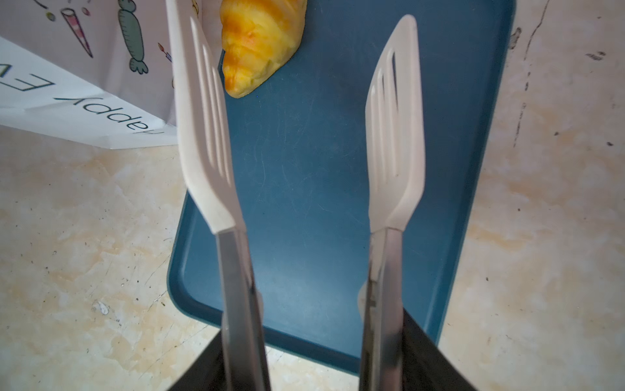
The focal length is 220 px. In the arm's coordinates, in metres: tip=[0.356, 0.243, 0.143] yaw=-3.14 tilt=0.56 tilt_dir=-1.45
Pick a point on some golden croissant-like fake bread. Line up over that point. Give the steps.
Golden croissant-like fake bread: pixel (263, 25)
Going straight down, the gripper lands at: (323, 257)
Error right in the image ≈ -0.049 m
Error up in the image ≈ 0.190 m
Image right, in the arm's axes = (cos(yaw), sin(yaw)) = (cos(-3.14), sin(-3.14)) = (-1.000, -0.002)
Image up, in the arm's axes = (-sin(yaw), cos(yaw)) = (0.002, -1.000)
Move = error right · image right + error up · image up = -0.049 · (-1.000, -0.002) + 0.190 · (0.002, -1.000) = (0.049, -0.190) m
New position = tip + move = (0.356, 0.243) + (0.049, -0.190) = (0.405, 0.053) m
Distance to move = √(0.049² + (-0.190)²) = 0.196 m
Already lined up (within 0.02 m)? 0.196 ≥ 0.02, so no
